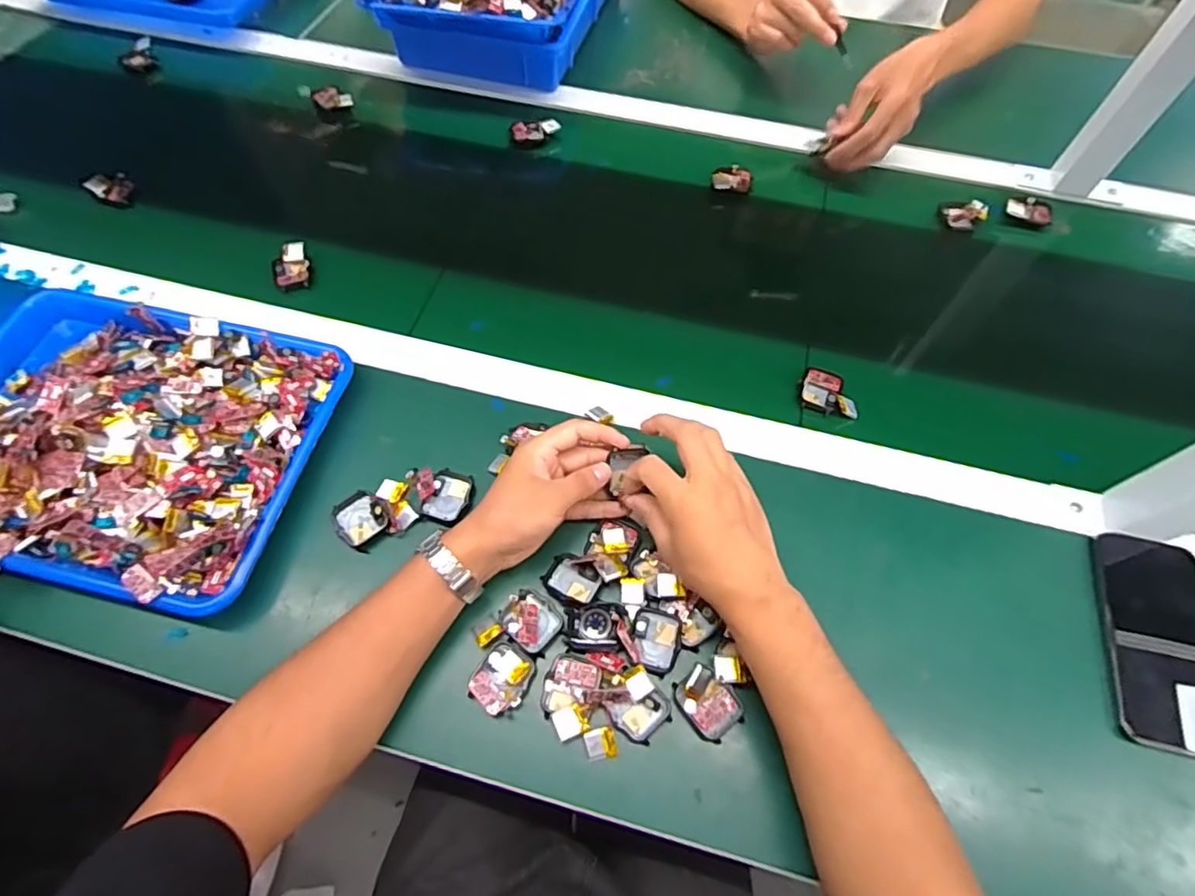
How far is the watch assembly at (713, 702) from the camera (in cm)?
43.1
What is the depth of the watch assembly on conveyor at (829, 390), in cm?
56.5
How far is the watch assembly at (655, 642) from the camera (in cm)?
44.8
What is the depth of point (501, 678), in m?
0.43
